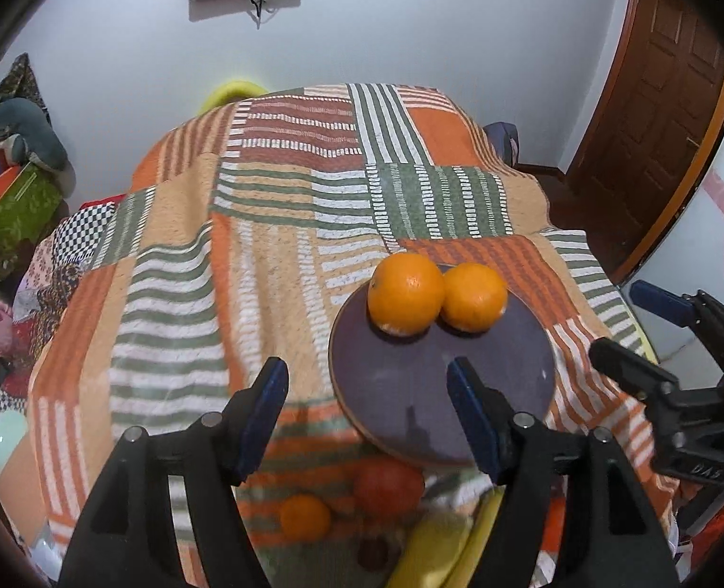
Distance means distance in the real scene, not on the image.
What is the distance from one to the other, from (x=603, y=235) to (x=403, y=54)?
5.472 ft

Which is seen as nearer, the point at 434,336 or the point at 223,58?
the point at 434,336

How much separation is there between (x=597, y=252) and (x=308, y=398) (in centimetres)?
199.5

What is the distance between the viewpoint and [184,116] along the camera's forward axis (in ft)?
2.77

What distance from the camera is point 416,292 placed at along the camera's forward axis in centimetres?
20.5

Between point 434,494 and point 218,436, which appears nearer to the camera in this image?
point 218,436

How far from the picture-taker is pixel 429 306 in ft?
0.68

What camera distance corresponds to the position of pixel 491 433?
0.07 metres

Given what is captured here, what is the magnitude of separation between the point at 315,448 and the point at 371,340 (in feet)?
0.32

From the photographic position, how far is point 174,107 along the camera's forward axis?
794 millimetres

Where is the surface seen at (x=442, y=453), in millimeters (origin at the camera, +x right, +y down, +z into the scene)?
(54, 109, 172)

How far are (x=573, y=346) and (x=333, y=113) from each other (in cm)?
47.6

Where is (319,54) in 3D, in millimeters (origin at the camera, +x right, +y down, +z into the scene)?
(-171, -916, 834)

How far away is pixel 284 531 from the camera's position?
0.447ft

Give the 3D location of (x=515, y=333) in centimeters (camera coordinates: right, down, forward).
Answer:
(14.1, 3.7, 24.3)

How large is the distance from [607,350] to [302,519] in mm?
194

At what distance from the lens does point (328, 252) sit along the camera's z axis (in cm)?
31.1

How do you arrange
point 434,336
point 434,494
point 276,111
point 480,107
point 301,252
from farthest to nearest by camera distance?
point 480,107 → point 276,111 → point 301,252 → point 434,336 → point 434,494

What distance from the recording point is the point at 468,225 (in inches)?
15.10

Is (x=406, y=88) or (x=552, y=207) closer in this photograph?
(x=406, y=88)

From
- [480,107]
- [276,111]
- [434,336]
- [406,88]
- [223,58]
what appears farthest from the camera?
[480,107]

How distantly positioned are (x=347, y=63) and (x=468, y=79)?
602 millimetres

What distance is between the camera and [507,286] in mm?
285
